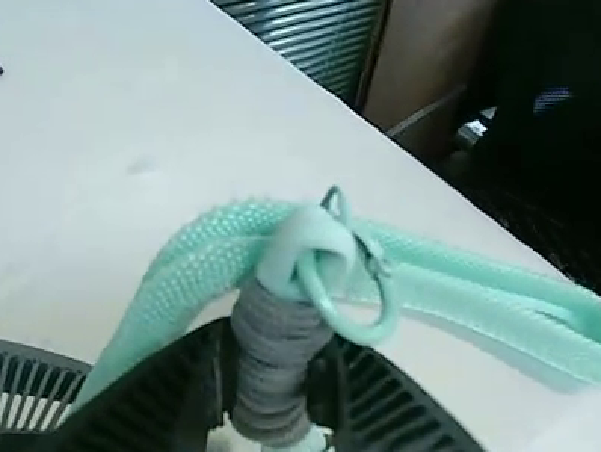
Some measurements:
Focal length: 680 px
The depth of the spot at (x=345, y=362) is twelve centimetres.
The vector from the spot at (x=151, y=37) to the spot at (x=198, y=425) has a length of forty-nine centimetres.
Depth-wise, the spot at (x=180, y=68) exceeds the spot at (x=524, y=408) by thirteen centimetres.
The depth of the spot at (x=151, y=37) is fifty-five centimetres.
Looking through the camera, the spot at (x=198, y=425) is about eleven centimetres away.
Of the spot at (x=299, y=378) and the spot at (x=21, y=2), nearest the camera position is the spot at (x=299, y=378).
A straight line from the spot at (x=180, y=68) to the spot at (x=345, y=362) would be forty-five centimetres long.
